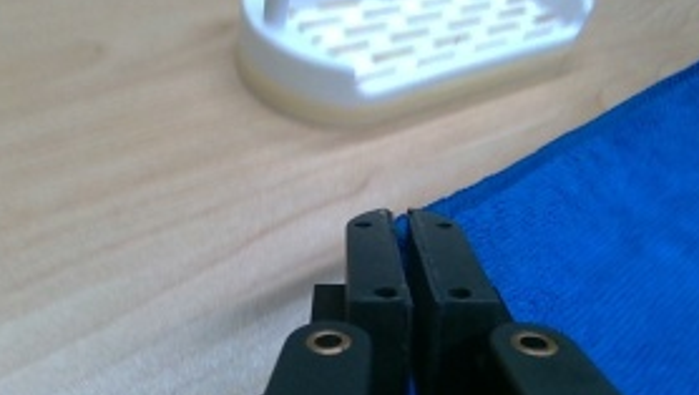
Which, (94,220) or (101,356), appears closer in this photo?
(101,356)

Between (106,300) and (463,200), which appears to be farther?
(463,200)

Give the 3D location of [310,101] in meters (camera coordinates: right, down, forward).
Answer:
(-0.013, -0.032, 0.184)

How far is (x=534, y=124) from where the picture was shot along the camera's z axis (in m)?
0.222

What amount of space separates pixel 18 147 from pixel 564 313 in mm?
164

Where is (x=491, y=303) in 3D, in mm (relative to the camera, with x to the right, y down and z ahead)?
(21, 15, 79)

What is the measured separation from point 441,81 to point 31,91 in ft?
0.455

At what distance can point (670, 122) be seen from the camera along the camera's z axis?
0.214m

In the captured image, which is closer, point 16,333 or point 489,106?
point 16,333

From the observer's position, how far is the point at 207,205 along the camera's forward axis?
0.516 feet

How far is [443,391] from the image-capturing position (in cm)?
8.0

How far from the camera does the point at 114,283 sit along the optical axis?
0.441ft

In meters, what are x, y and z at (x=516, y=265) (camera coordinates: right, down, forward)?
(0.050, 0.020, 0.163)

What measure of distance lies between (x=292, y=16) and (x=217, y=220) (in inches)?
3.73

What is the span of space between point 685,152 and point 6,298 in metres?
0.231

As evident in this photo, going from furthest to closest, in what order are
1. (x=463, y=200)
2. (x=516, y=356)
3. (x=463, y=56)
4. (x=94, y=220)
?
1. (x=463, y=56)
2. (x=463, y=200)
3. (x=94, y=220)
4. (x=516, y=356)

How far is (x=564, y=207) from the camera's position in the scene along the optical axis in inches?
7.18

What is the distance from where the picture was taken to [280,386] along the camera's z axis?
6.3 cm

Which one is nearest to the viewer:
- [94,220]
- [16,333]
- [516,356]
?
[516,356]

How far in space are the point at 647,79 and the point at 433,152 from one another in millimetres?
143

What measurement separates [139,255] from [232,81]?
0.261ft

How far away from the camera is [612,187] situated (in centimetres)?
19.5

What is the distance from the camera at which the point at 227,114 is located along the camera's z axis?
18.4 cm
